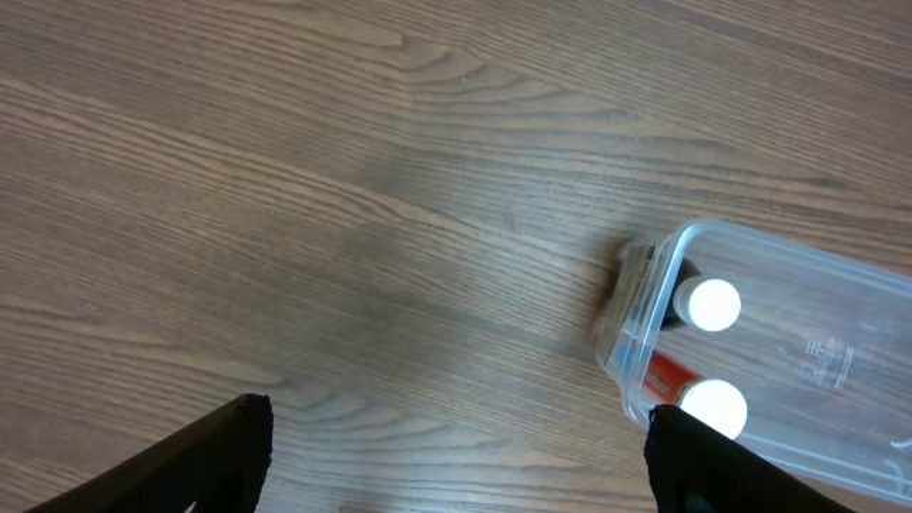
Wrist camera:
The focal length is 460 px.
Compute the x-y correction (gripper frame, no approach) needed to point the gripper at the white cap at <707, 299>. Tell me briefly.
Go 0.140 m right and 0.062 m down.
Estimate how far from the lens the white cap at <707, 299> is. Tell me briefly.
0.257 m or so.
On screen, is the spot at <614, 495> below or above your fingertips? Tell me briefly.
In the image, the spot at <614, 495> is below the fingertips.
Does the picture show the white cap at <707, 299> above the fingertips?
Yes.
